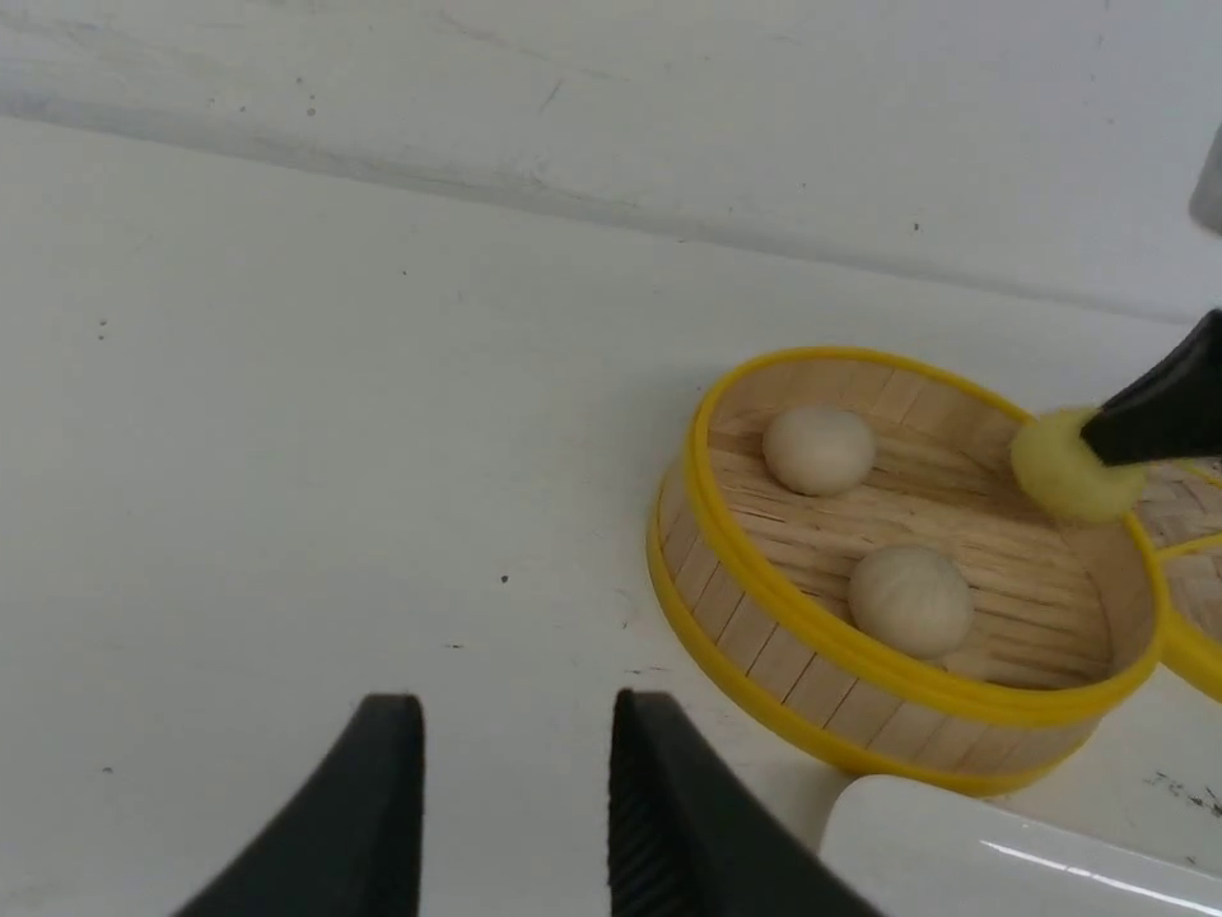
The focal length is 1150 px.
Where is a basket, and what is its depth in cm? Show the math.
Pixel: (964, 721)
Edges: (710, 391), (1075, 748)
Size in pixels = √((1075 − 710)² + (748 − 391)²) = 511 px
Actual size ≈ 21.1 cm
Distance from the camera = focal length × actual size ÷ size in pixels = 1150 × 21.1 ÷ 511 = 47.5 cm
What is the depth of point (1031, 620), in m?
0.515
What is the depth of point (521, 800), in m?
0.431
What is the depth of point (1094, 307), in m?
0.810
